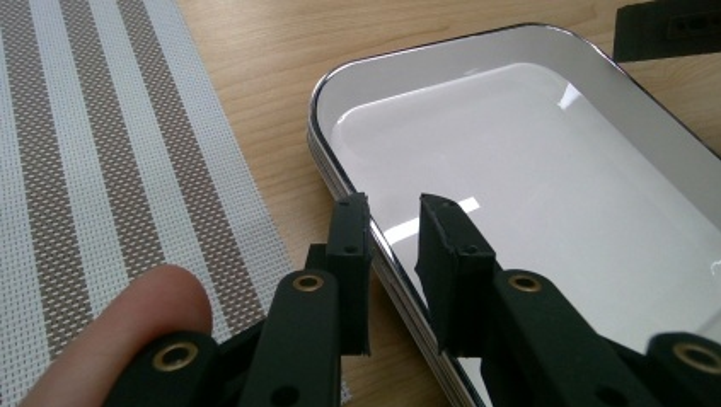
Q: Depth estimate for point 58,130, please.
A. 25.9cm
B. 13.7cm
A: B
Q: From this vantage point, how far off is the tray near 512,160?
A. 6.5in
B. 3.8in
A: A
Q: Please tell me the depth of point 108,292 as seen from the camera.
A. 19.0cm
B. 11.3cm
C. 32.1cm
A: B
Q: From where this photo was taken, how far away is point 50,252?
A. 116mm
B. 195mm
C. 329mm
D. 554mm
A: A
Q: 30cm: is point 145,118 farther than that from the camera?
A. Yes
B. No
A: B
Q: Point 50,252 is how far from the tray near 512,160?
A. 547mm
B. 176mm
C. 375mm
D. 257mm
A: B
